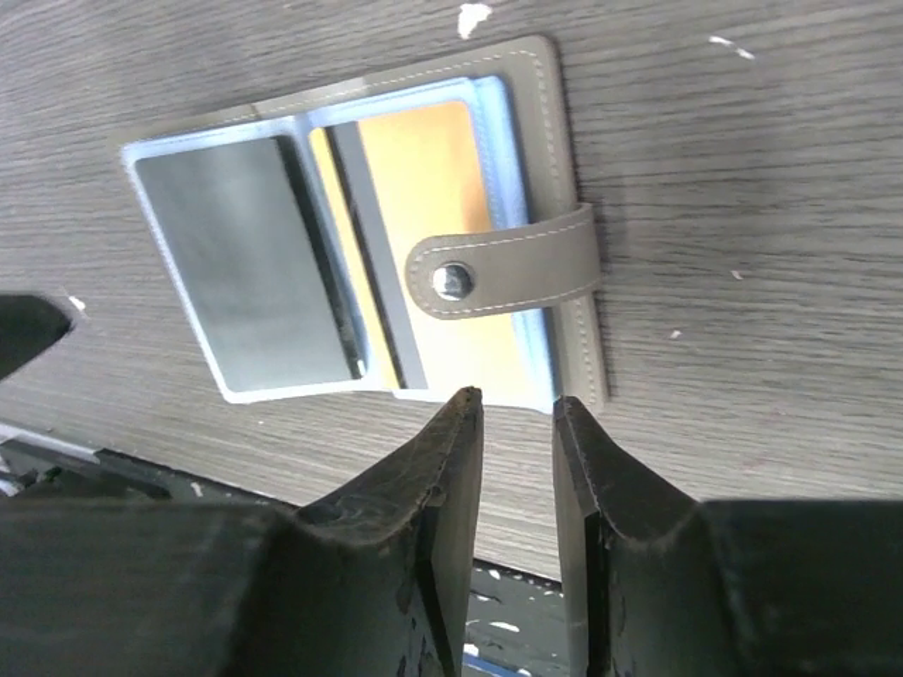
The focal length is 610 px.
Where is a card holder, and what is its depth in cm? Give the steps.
Pixel: (377, 229)
Edges: (333, 85), (408, 396)
Apparent size = √((408 - 333)² + (396 - 85)²) = 320 px
True size ≈ 10.0 cm
Distance from the camera = focal length × true size / apparent size = 610 × 10.0 / 320 = 19.1 cm
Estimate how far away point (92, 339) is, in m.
0.324
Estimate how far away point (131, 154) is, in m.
0.191
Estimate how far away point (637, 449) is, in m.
0.187
